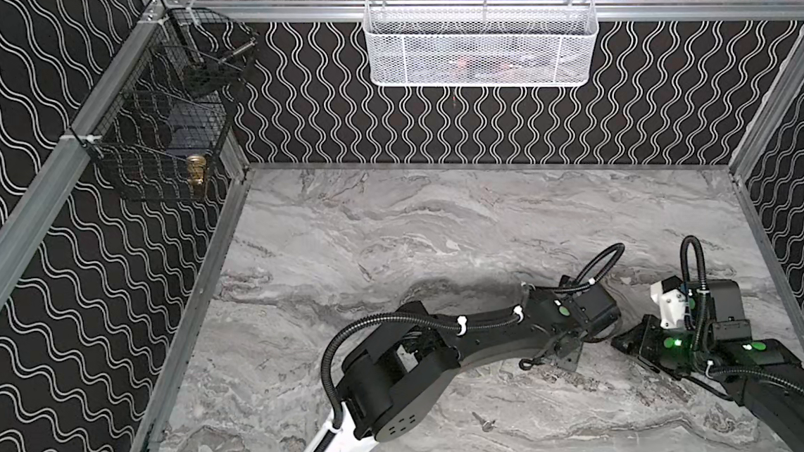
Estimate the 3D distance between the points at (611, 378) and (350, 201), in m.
0.646
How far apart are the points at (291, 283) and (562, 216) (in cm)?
57.8
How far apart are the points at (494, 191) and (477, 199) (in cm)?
4.9
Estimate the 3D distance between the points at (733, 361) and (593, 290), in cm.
20.5
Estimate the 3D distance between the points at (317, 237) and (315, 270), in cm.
8.2
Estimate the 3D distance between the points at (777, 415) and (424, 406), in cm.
37.1
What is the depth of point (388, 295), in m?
1.011
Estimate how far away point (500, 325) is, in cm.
60.8
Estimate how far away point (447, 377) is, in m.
0.514
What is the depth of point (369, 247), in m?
1.083
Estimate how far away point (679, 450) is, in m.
0.838
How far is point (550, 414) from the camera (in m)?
0.873
